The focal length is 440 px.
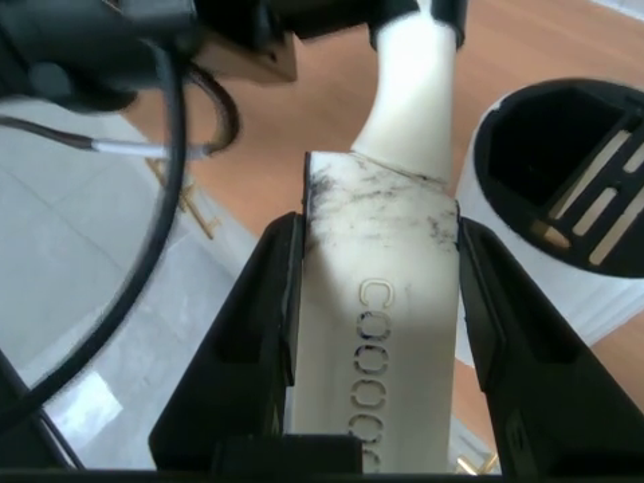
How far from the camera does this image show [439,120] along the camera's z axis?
0.145 m

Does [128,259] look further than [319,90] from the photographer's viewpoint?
Yes

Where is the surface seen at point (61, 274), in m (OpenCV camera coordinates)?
(-0.659, 0.084, 1.141)

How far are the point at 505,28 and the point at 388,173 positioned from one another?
0.645 meters

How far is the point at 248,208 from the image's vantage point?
0.514 meters

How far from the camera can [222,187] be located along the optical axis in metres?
0.539

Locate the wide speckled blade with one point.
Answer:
[383, 309]

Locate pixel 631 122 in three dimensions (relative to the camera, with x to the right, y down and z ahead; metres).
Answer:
(0.187, -0.072, 0.251)

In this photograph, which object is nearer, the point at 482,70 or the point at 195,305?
the point at 482,70

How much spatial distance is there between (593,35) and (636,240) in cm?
55.0

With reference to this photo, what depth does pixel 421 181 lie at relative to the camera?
0.141m

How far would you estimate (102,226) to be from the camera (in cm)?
112.9

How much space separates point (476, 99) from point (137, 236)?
0.980 meters

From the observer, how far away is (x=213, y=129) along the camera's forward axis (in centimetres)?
58.7

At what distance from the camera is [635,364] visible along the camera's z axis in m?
0.372

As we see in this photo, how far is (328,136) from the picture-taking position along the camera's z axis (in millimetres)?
564

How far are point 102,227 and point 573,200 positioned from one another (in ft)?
3.710

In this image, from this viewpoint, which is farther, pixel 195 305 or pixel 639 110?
pixel 195 305
